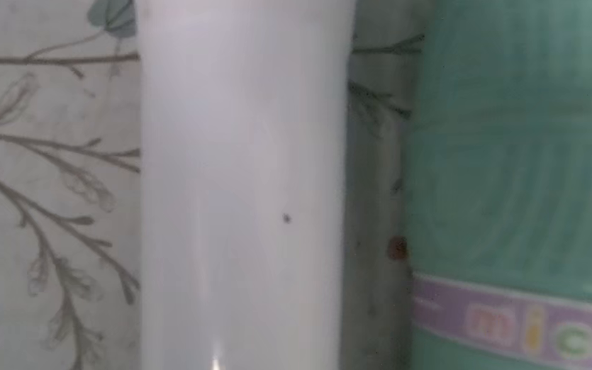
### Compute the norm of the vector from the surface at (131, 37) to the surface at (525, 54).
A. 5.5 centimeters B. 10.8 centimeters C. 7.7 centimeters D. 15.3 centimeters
C.

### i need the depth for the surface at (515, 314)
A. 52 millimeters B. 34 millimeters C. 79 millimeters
C.

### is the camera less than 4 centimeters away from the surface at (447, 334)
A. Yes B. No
B.

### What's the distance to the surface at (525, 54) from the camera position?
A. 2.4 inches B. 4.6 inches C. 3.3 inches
C.

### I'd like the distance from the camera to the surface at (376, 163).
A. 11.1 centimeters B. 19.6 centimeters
A.

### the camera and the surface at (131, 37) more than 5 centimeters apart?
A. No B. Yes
B.

